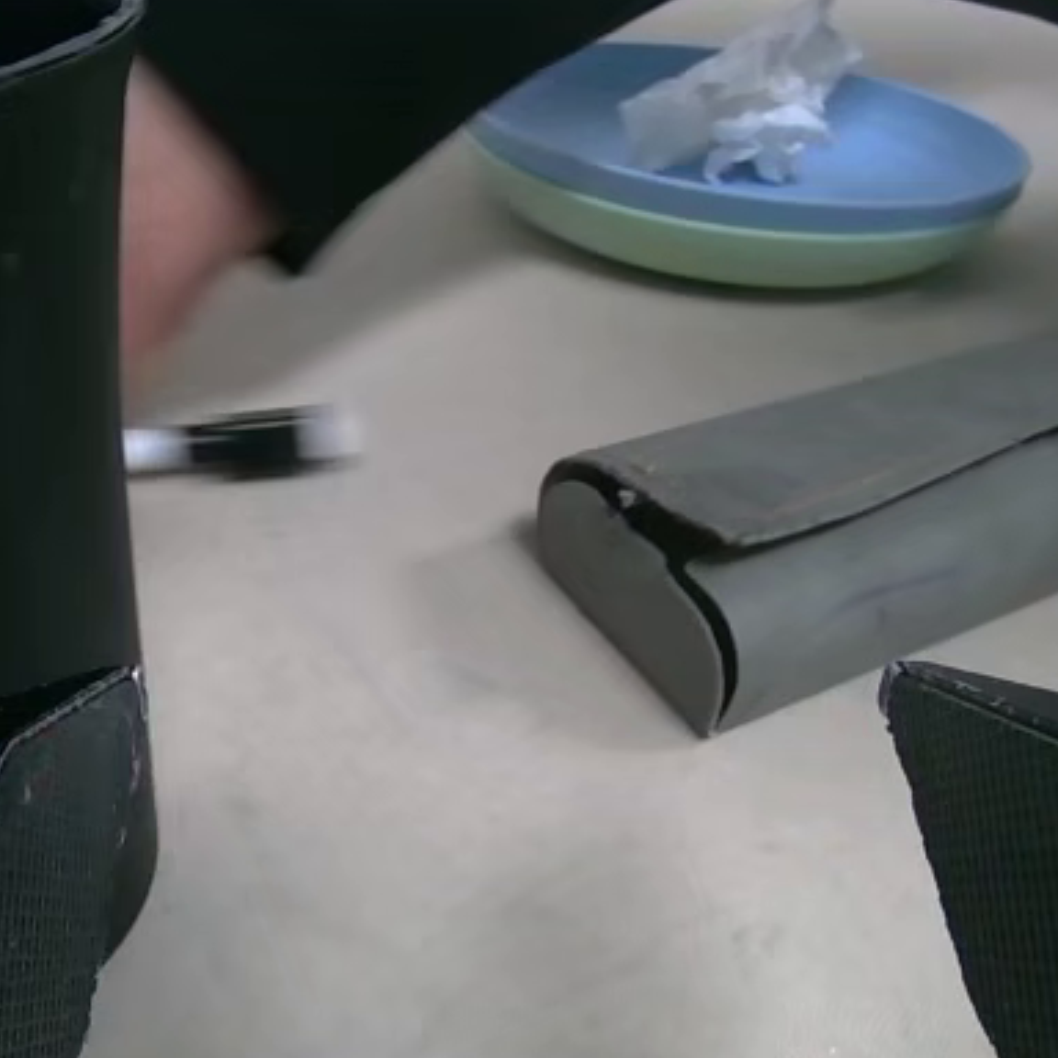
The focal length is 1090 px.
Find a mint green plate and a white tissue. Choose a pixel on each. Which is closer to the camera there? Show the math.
Mint green plate: at (761, 260), depth ≈ 28.9 cm
White tissue: at (748, 103), depth ≈ 33.0 cm
Comparison: 28.9 < 33.0
Answer: mint green plate
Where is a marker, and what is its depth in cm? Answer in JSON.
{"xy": [276, 442], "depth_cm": 22.6}
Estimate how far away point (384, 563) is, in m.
0.205
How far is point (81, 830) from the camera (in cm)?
8.7
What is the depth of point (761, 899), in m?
0.150
